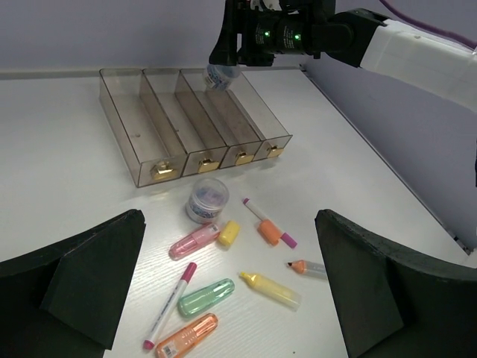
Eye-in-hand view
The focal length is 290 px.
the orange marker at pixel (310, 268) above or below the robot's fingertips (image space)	Below
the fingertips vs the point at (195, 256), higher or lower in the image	Higher
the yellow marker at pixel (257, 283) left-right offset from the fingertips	Right by 3.1cm
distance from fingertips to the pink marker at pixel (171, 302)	28.1cm
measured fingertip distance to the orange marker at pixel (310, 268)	38.2cm
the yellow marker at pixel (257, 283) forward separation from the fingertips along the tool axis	7.7cm
